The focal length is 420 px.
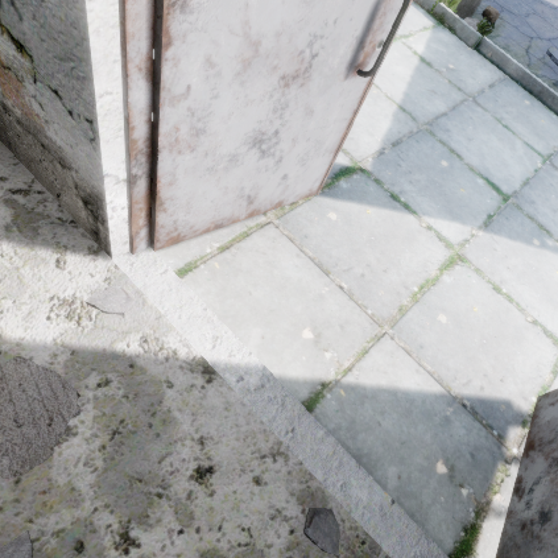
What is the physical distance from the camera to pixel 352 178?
3205 millimetres

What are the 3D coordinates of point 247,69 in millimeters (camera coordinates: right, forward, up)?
(-115, 1687, 784)

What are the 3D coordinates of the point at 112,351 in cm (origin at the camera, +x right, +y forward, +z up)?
(-74, 191, -34)

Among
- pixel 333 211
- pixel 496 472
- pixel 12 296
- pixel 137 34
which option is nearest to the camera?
pixel 137 34

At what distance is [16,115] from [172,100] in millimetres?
917

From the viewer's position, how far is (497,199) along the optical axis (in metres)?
3.59

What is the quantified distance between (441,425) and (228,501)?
4.11ft

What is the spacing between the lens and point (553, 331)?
2899 mm

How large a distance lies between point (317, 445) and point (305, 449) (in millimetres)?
63

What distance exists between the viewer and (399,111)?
12.8 feet

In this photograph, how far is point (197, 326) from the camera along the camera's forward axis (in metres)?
2.08

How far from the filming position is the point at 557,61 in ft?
17.8

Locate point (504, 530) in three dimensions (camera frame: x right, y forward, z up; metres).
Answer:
(1.09, 1.89, -1.22)

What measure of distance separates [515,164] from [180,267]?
3359 mm

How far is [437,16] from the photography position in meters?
5.24

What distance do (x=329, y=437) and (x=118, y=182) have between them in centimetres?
146

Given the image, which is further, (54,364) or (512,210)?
(512,210)

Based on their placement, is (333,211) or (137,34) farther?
(333,211)

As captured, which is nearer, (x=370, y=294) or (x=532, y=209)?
(x=370, y=294)

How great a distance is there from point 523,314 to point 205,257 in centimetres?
223

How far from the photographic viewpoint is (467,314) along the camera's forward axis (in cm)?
276

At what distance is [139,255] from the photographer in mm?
2223

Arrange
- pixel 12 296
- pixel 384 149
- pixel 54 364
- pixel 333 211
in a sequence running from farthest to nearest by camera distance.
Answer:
pixel 384 149 > pixel 333 211 > pixel 12 296 > pixel 54 364
